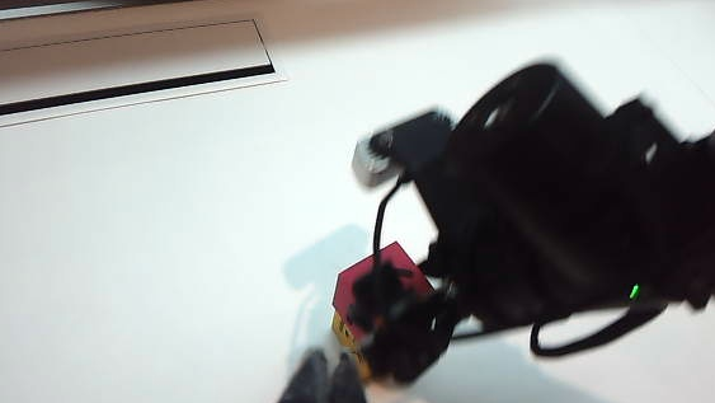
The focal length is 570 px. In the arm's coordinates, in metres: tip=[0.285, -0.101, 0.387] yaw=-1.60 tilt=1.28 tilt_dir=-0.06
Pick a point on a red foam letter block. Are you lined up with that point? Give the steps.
Red foam letter block: pixel (356, 282)
Going straight down, the gripper lands: below the image
Error right in the image ≈ 0.016 m
Error up in the image ≈ 0.159 m
Image right, in the arm's axes = (cos(yaw), sin(yaw)) = (cos(-1.60), sin(-1.60)) = (-0.029, -1.000)
Image up, in the arm's axes = (-sin(yaw), cos(yaw)) = (1.000, -0.029)
Move = error right × image right + error up × image up = 0.016 × (-0.029, -1.000) + 0.159 × (1.000, -0.029) = (0.159, -0.021) m
Goal = tip + move = (0.285, -0.101) + (0.159, -0.021) = (0.444, -0.122) m
Distance to move = √(0.159² + (-0.021)²) = 0.160 m
Lined up (within 0.02 m)? 0.160 ≥ 0.02, so no
